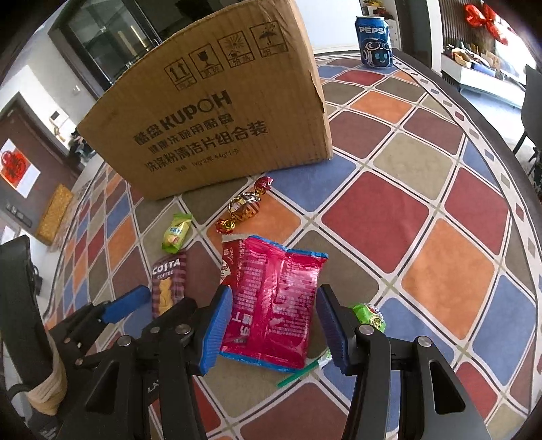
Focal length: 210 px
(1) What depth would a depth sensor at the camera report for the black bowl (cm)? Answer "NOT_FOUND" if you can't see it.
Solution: NOT_FOUND
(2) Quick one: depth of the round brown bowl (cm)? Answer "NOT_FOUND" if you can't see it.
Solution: NOT_FOUND
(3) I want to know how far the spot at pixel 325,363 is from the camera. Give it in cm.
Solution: 11.0cm.
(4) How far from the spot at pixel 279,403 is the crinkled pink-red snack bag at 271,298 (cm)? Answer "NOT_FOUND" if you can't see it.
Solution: 7.6cm.
